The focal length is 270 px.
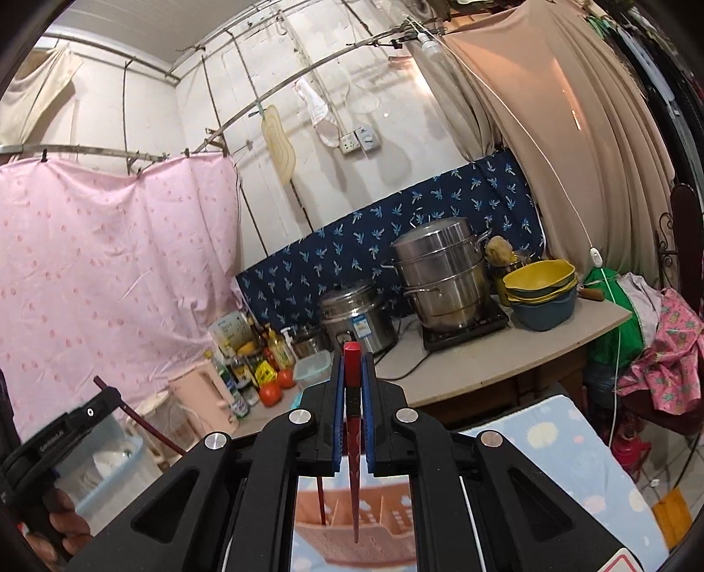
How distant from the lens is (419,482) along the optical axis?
0.159 feet

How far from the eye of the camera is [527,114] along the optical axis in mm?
714

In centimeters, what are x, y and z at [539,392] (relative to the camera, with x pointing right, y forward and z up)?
(57.8, 66.9, -30.2)

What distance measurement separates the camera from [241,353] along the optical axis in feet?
3.771

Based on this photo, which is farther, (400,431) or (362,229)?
(362,229)

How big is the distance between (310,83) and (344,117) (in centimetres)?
26.3

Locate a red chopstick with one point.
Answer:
(353, 423)

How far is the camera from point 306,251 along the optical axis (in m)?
1.216

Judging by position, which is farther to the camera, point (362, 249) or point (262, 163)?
point (262, 163)

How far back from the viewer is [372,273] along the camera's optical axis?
3.878ft

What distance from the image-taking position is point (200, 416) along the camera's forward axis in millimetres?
664

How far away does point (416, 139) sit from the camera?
1.099 m

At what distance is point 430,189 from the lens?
3.399ft

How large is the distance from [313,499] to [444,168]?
1.276 metres

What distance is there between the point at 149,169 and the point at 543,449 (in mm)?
1617

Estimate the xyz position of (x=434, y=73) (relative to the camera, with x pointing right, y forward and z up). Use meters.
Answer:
(0.360, 0.882, 0.998)

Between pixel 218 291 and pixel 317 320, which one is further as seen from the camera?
pixel 317 320

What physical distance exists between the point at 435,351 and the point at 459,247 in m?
0.330
